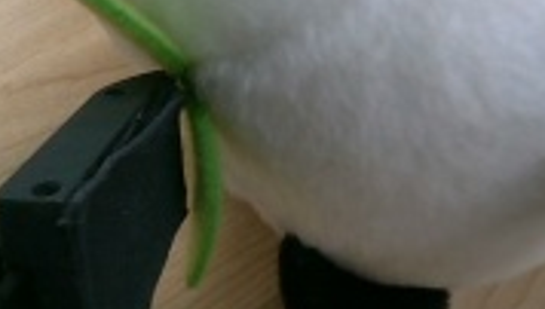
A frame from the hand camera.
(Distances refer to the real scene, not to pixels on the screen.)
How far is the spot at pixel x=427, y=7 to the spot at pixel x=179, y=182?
Approximately 4.2 centimetres
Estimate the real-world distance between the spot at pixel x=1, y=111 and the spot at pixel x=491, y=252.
Approximately 12.1 centimetres
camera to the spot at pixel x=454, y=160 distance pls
Approximately 10.0 centimetres
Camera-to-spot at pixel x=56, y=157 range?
Approximately 7.7 centimetres
